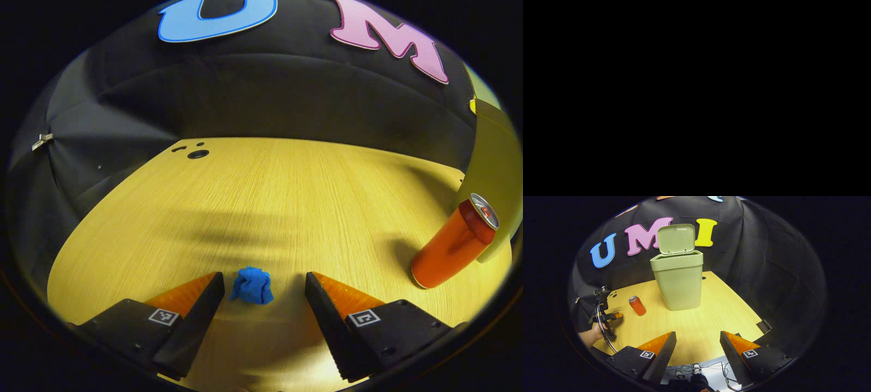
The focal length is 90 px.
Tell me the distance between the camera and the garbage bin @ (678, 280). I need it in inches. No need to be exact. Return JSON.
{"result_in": 13}
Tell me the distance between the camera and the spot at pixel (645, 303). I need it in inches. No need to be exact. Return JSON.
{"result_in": 19}
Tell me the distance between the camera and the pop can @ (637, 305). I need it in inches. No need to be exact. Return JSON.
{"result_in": 14}
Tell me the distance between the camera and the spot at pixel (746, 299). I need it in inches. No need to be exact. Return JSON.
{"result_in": 30}
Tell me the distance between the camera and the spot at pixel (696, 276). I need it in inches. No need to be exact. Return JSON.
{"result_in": 13}
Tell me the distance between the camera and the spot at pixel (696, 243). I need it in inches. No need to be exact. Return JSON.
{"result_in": 21}
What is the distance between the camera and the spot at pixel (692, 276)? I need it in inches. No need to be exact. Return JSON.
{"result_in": 13}
